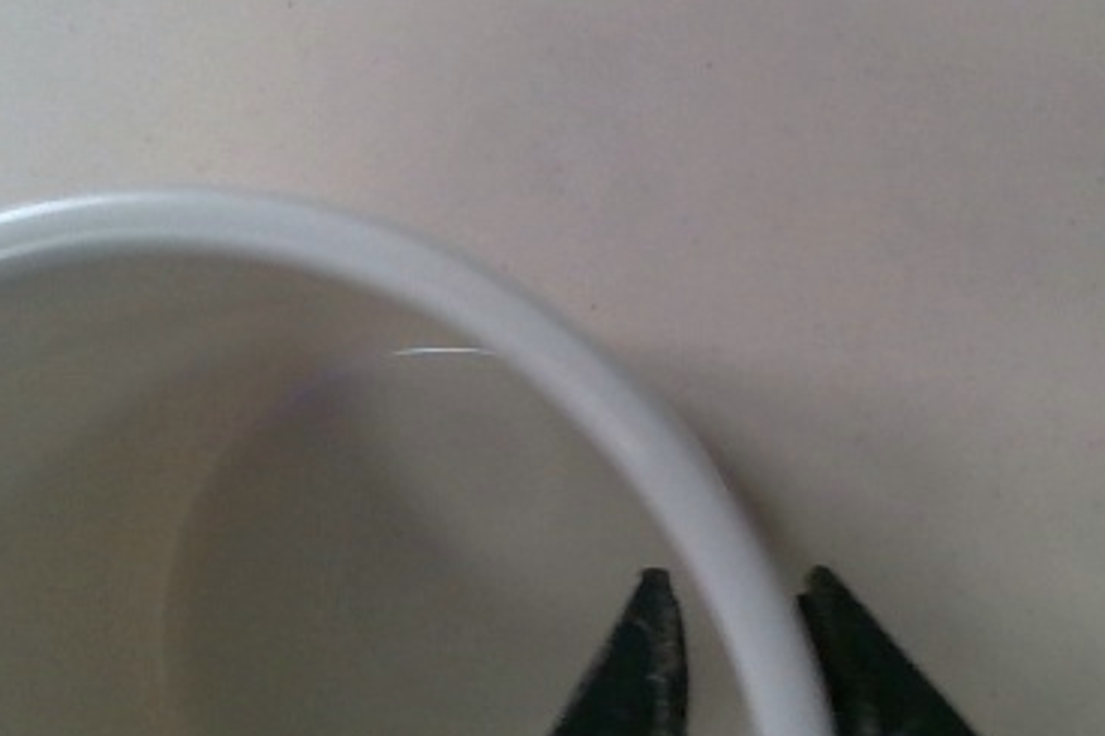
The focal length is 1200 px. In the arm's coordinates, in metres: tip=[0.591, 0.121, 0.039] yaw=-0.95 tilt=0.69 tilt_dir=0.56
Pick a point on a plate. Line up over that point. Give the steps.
Plate: at (878, 52)
Where the gripper would land: (734, 604)
Offset right in the image ≈ 0.029 m
Offset up in the image ≈ 0.075 m
Image right, in the arm's axes = (cos(yaw), sin(yaw)) = (cos(-0.95), sin(-0.95)) = (0.582, -0.813)
Image up, in the arm's axes = (-sin(yaw), cos(yaw)) = (0.813, 0.582)
Move = offset right × image right + offset up × image up = 0.029 × (0.582, -0.813) + 0.075 × (0.813, 0.582) = (0.078, 0.020) m
New position = tip + move = (0.591, 0.121) + (0.078, 0.020) = (0.669, 0.141) m
Length of the move = √(0.078² + 0.020²) = 0.081 m
Lined up to begin with (within 0.02 m)? 0.081 ≥ 0.02, so no
